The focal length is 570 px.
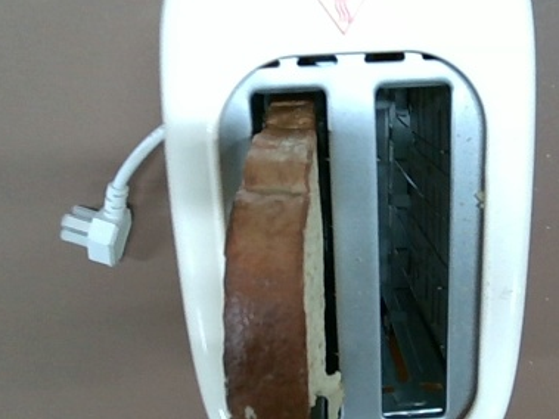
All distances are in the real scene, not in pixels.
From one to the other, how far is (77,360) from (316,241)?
0.965 feet

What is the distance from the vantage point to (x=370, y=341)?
214mm

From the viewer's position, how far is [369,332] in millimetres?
213

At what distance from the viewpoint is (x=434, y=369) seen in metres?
0.222

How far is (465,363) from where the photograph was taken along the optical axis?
212 millimetres

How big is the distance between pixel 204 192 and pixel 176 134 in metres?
0.021

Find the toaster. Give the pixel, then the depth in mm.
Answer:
(342,44), 180 mm

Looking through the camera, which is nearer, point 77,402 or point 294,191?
point 294,191

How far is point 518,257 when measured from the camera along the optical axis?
7.87 inches

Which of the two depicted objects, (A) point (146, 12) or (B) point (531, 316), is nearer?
(A) point (146, 12)

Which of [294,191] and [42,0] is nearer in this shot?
[294,191]

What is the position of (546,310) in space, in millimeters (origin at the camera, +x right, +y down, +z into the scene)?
(181, 69, 376)

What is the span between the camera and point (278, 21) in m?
0.178

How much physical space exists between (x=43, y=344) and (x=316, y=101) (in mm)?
295

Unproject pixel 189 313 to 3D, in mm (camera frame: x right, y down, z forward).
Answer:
(-32, 38, 210)

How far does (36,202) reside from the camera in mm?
369

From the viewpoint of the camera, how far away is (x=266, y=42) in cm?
18.1

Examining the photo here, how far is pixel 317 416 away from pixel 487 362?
93 mm
